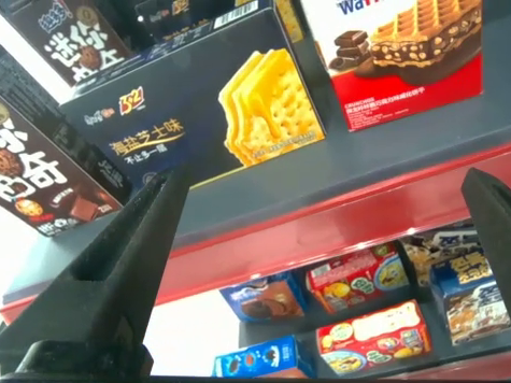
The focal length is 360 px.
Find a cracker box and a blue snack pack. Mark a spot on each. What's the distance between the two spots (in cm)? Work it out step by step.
Cracker box: pixel (382, 337), depth ≈ 48.8 cm
Blue snack pack: pixel (268, 299), depth ≈ 61.3 cm
Gap across the image ≈ 16.6 cm
Depth gap = 61.3 − 48.8 = 12.5 cm
Total distance = √(gap across the image² + depth gap²) = √(16.6² + 12.5²) = 20.8 cm
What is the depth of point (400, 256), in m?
0.604
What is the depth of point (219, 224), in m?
0.262
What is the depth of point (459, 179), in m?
0.230
